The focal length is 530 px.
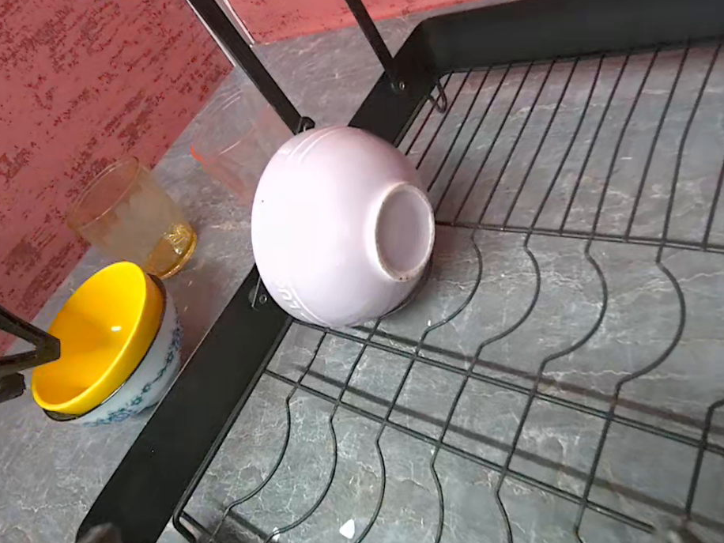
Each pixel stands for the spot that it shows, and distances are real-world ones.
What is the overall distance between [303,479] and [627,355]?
19.0cm

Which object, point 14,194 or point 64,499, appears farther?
point 14,194

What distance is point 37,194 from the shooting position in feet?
2.18

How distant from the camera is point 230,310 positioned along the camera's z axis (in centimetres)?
32.6

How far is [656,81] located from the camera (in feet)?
1.14

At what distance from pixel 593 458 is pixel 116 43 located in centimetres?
73.3

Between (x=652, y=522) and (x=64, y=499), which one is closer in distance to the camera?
(x=652, y=522)

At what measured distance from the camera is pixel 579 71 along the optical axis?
0.39 metres

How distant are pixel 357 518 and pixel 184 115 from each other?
0.66 metres

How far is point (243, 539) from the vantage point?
0.32m

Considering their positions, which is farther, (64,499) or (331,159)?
(64,499)

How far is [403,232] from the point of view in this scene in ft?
0.94

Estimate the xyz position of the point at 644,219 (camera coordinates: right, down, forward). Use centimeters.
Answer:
(15.9, -2.8, 29.4)

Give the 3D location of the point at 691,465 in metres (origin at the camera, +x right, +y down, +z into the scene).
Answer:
(0.140, 0.077, 0.224)

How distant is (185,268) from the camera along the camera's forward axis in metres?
0.52

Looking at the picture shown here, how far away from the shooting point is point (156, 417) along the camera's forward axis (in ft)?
0.99

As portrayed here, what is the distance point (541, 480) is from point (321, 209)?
15.5 cm

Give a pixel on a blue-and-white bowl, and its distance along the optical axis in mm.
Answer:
[154, 370], 382 mm
